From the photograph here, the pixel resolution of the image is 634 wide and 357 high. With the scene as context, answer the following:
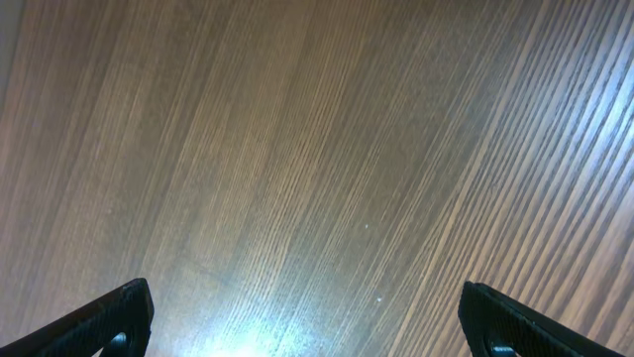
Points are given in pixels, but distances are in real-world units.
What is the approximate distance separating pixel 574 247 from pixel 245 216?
0.917ft

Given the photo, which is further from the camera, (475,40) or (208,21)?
(208,21)

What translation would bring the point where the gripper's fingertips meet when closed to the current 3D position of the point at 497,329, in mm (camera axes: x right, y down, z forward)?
(45, 2, -17)

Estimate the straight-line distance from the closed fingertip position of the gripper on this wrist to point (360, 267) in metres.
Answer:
0.20

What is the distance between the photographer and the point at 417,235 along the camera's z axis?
27.7 cm

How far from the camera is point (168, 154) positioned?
1.090 ft

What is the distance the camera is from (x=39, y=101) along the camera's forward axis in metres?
0.37

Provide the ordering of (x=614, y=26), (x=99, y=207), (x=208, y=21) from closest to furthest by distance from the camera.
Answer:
(x=614, y=26)
(x=208, y=21)
(x=99, y=207)

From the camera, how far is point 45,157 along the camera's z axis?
37.3cm

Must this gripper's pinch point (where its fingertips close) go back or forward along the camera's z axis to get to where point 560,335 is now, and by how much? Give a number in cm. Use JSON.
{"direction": "back", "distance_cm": 3.3}

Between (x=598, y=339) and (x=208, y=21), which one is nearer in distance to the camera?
(x=598, y=339)

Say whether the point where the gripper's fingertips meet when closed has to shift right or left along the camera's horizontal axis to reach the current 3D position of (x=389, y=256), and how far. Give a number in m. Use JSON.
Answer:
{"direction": "right", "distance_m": 0.067}

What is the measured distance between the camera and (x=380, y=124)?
0.919 ft

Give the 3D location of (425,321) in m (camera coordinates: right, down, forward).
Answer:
(0.097, 0.126, 0.278)

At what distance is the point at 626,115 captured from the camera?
0.24m

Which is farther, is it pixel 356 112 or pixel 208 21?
pixel 208 21

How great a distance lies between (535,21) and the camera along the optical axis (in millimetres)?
249

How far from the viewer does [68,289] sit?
0.37 m

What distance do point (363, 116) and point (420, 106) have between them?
0.160 feet

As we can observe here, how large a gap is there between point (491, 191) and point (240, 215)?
0.23 meters

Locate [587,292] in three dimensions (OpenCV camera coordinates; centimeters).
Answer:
(21.4, 9.0, 24.9)

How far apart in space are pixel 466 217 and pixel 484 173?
0.04 metres

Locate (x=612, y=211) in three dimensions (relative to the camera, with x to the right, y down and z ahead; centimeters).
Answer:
(22.8, 2.6, 24.3)

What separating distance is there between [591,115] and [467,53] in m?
0.10

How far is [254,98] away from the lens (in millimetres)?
307

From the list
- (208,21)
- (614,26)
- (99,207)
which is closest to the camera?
(614,26)

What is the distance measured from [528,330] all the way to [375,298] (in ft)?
0.77
